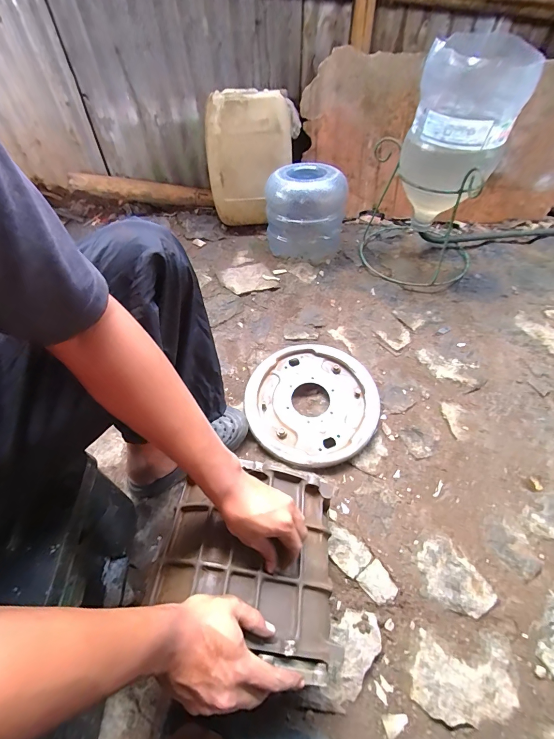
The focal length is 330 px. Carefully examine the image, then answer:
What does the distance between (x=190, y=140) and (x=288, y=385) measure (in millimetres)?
1027

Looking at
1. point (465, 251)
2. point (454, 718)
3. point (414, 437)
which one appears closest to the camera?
point (454, 718)

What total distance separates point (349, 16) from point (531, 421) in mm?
1187

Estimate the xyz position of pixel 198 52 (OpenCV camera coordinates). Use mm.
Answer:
(-238, -965, 965)

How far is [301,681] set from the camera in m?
0.39

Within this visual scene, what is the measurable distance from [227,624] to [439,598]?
15.42 inches

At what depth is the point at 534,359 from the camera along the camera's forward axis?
0.85m

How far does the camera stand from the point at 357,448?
70.0 centimetres

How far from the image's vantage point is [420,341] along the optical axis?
906 millimetres

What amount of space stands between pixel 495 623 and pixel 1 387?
0.78m

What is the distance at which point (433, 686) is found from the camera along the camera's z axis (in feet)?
1.63

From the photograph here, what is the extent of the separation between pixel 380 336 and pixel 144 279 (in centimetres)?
70.4

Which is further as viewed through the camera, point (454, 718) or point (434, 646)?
point (434, 646)

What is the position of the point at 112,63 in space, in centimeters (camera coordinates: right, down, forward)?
(-51.6, -95.7, 98.6)

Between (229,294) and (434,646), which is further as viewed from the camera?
(229,294)

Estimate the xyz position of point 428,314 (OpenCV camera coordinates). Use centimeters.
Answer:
(43.4, -16.0, 95.3)

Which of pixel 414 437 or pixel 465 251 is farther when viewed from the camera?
pixel 465 251

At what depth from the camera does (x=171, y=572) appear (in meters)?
0.45

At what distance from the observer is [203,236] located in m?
1.19

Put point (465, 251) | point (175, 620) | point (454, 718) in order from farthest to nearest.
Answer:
point (465, 251), point (454, 718), point (175, 620)

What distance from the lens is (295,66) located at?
3.324 feet

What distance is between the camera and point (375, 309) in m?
0.98

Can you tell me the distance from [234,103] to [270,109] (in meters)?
0.10
